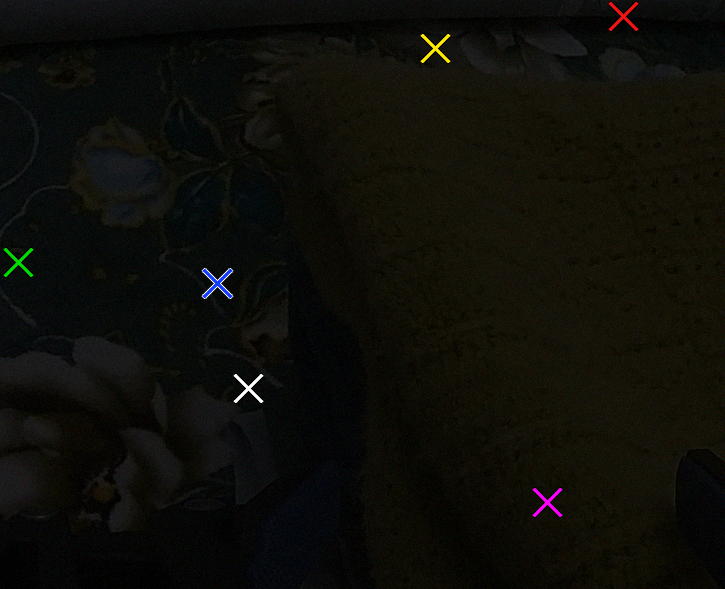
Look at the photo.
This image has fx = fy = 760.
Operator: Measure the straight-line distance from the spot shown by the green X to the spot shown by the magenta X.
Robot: approx. 39.5 centimeters
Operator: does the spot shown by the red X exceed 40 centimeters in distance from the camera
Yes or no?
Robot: yes
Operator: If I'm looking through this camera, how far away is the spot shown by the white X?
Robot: approx. 42.9 centimeters
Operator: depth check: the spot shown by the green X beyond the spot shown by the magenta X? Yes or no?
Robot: yes
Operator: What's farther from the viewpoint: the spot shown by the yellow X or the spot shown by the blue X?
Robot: the spot shown by the yellow X
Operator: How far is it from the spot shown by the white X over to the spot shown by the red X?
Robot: approx. 58.1 centimeters
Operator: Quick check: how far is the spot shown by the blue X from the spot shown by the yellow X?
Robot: approx. 29.9 centimeters
